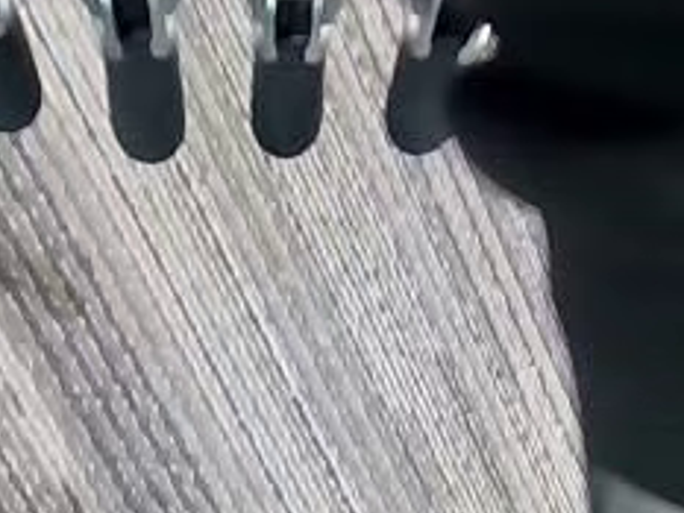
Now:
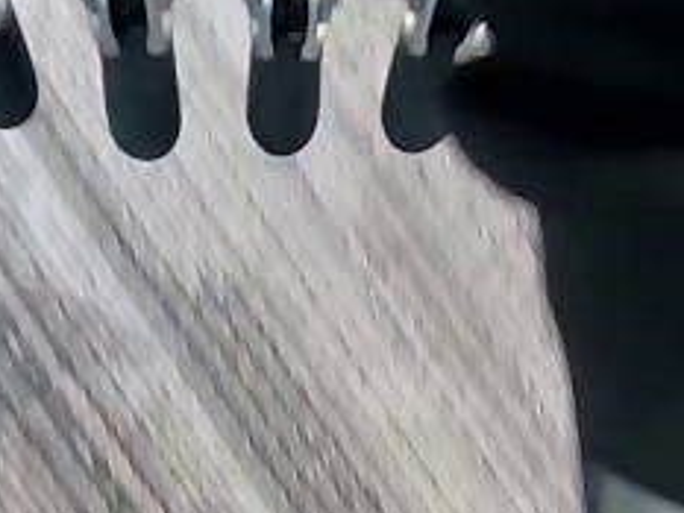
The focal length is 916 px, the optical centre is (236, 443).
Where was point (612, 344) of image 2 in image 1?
on the gripper
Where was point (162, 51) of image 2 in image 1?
on the gripper
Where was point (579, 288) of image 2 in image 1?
on the gripper
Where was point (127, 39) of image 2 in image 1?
on the gripper
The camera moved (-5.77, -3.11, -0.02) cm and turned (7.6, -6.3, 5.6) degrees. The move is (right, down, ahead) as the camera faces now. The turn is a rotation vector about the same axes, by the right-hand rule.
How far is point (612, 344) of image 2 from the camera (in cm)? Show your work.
Match in image 1: it moves with the camera, so can't triangulate
Depth ~ 6.5 cm
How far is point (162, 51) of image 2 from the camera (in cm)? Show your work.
Match in image 1: it moves with the camera, so can't triangulate
Depth ~ 14.6 cm
